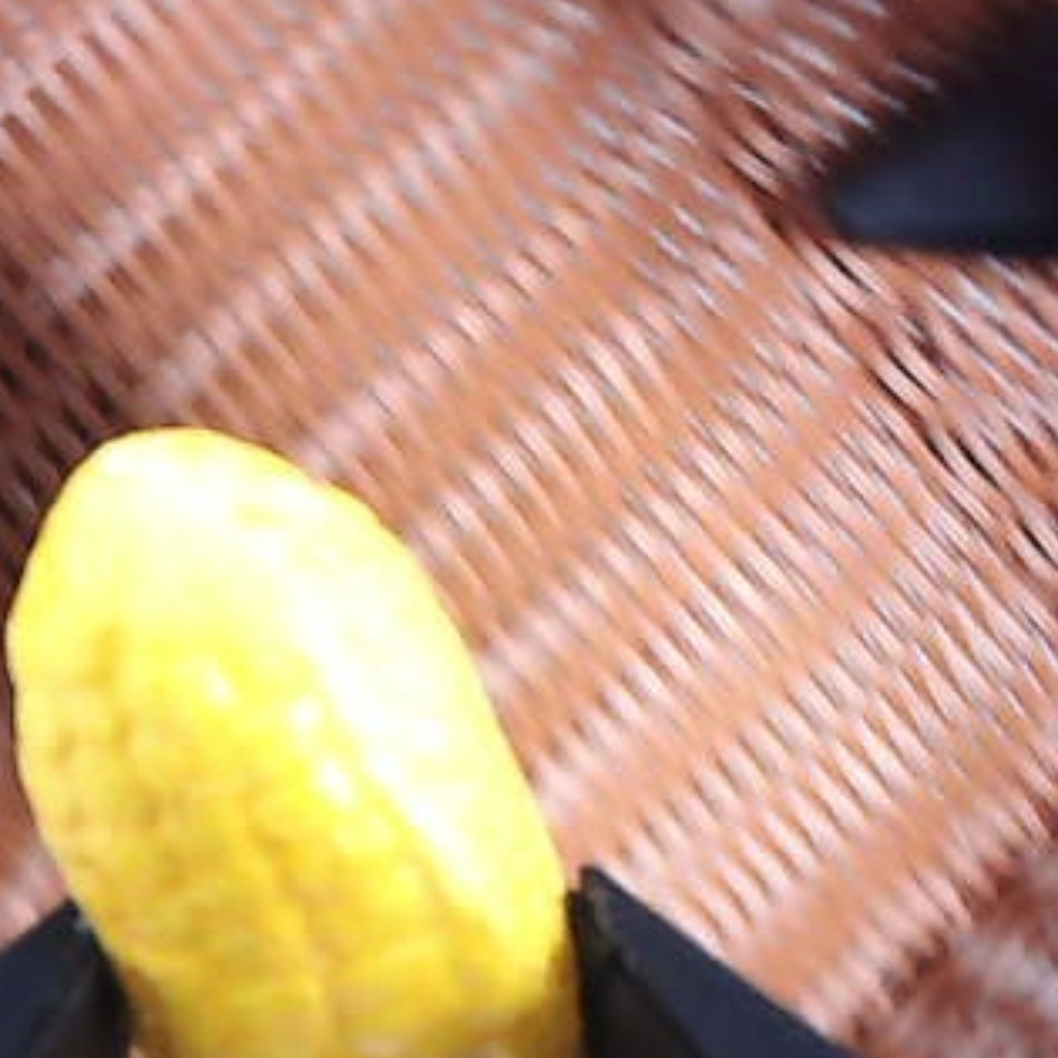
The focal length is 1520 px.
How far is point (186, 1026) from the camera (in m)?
0.134
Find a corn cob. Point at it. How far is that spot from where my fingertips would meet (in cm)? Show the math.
Where the fingertips would meet: at (350, 921), depth: about 13.3 cm
Corn cob: at (297, 918), depth: about 12.6 cm
Forward = object depth - fingertip depth = 12.6 - 13.3 = -0.7 cm
Right of the fingertips: about -0.4 cm
Down from the fingertips: about -0.1 cm
Total distance = sqrt(forward^2 + right^2 + down^2) = sqrt((-0.7)^2 + (-0.4)^2 + (-0.1)^2) = 0.8 cm
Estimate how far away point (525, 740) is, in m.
0.252
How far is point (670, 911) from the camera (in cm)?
26.2
